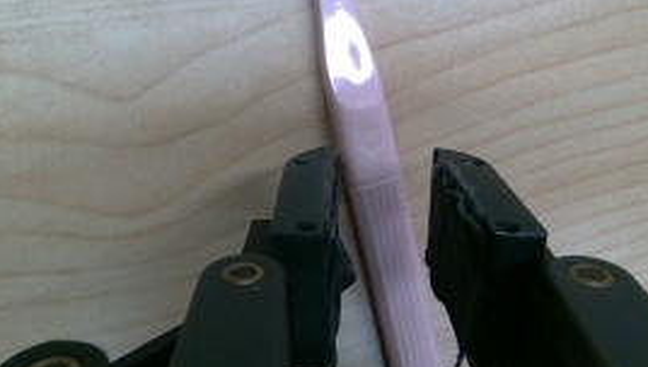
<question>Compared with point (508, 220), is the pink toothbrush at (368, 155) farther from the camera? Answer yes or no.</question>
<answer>Yes.</answer>
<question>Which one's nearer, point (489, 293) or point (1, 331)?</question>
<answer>Point (489, 293).</answer>
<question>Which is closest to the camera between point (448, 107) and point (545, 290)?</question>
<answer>Point (545, 290).</answer>
